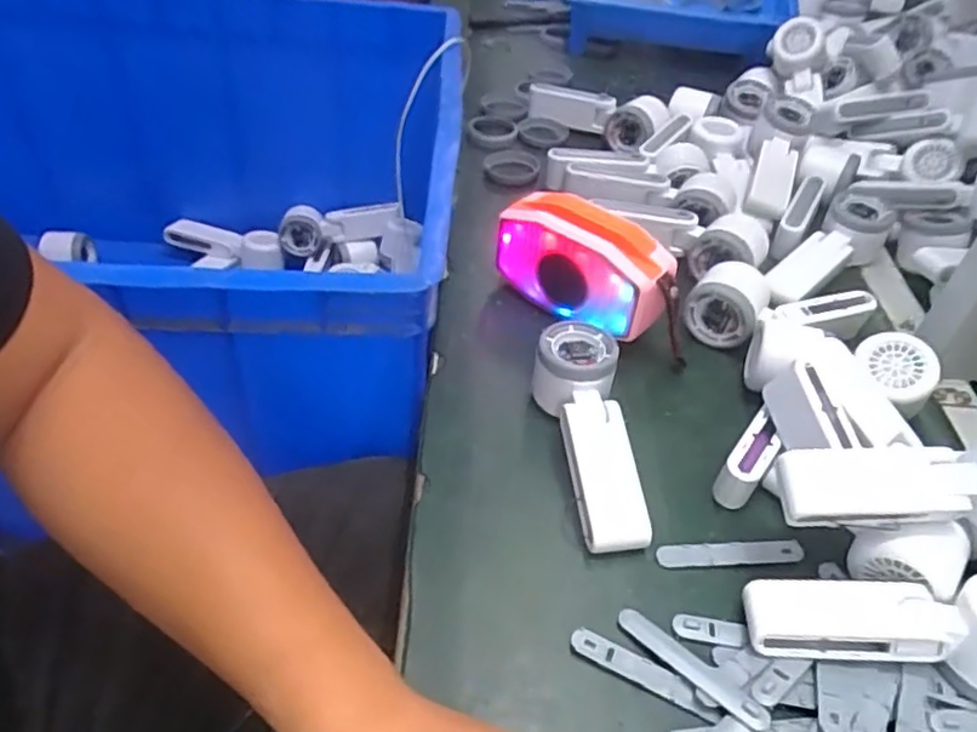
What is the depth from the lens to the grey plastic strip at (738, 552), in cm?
47.1
